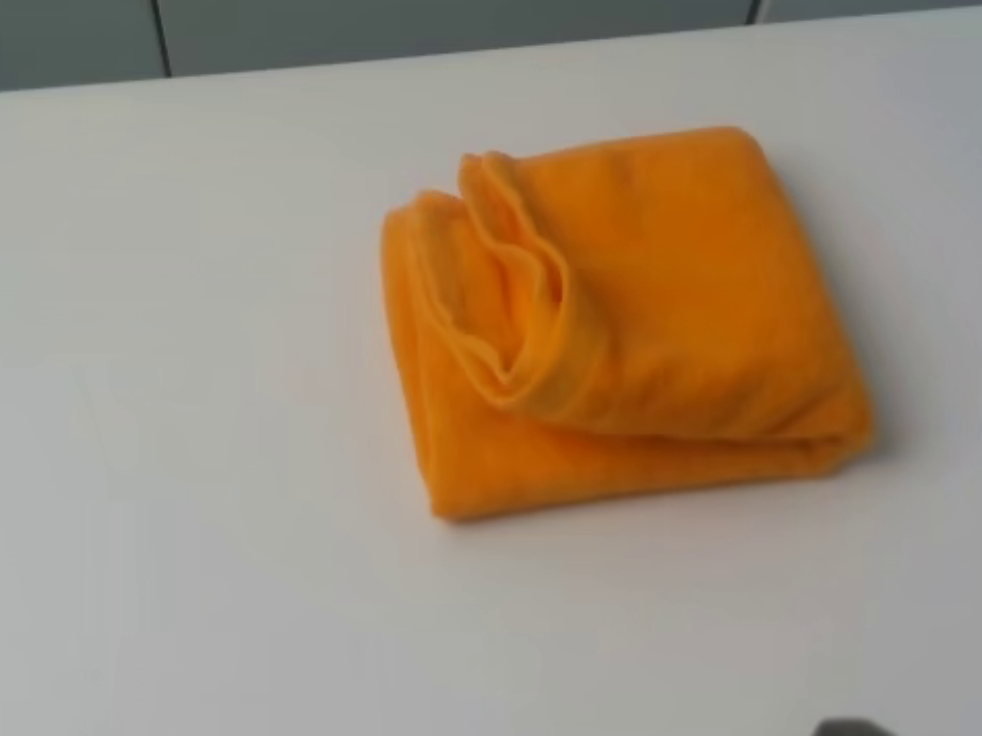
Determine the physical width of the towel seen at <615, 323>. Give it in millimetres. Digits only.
185
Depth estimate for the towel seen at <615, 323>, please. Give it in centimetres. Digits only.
50.0
